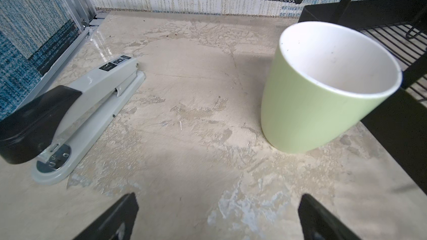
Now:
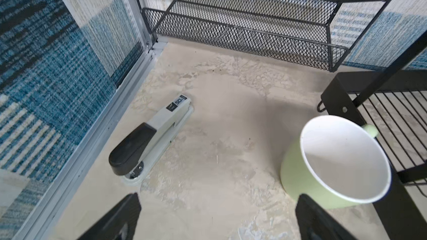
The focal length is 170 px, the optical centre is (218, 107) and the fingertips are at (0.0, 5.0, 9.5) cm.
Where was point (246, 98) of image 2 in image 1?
[209, 57]
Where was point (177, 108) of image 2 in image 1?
[117, 68]
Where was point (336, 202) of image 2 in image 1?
[346, 113]
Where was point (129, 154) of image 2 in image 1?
[29, 125]
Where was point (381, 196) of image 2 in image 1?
[394, 90]
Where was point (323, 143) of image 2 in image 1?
[307, 68]
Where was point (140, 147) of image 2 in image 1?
[50, 114]
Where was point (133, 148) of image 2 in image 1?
[37, 117]
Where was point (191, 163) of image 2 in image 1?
[145, 137]
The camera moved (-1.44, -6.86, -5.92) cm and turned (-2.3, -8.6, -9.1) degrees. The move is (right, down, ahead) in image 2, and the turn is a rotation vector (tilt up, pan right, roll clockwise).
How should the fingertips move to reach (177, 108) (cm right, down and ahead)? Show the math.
Match in image 1: (117, 68)
Lens distortion: small
Corrected for the turn = (117, 68) rotated by (2.3, 8.6, 9.1) degrees = (155, 51)
Shift in y = 51 - 108 = -57 px
Pixels from centre = 51 - 107 = -56 px
Depth = (focal length × move down - pixels from centre × move ahead) / shift = (170 × (-6.86) - (-56) × (-5.92)) / (-57) = (-1166.2 - 331.52) / (-57) = -1497.72 / (-57) = 26.3 cm
Right of the camera = (x - centre x) × depth / focal length = (177 - 218) × 26.3 / 170 = -6.3 cm
Down from the camera = (y - centre y) × depth / focal length = (108 - 107) × 26.3 / 170 = 0.2 cm
Offset = (right, down, depth) - fingertips = (-6.3, 0.2, 26.3) - (0.0, 5.0, 9.5) = (-6.3, -4.8, 16.8) cm
Between the fingers? no
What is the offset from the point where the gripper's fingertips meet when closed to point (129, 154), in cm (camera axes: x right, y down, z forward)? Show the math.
Match in image 1: (29, 125)
Lens distortion: small
Corrected for the turn = (29, 125) rotated by (2.3, 8.6, 9.1) degrees = (78, 92)
Shift in y = 92 - 154 = -62 px
Pixels from centre = 92 - 107 = -15 px
Depth = (focal length × move down - pixels from centre × move ahead) / shift = (170 × (-6.86) - (-15) × (-5.92)) / (-62) = (-1166.2 - 88.8) / (-62) = -1255 / (-62) = 20.2 cm
Right of the camera ≈ -10.5 cm
Down from the camera ≈ 5.3 cm
Offset = (right, down, depth) - fingertips = (-10.5, 5.3, 20.2) - (0.0, 5.0, 9.5) = (-10.5, 0.3, 10.7) cm
Between the fingers? no
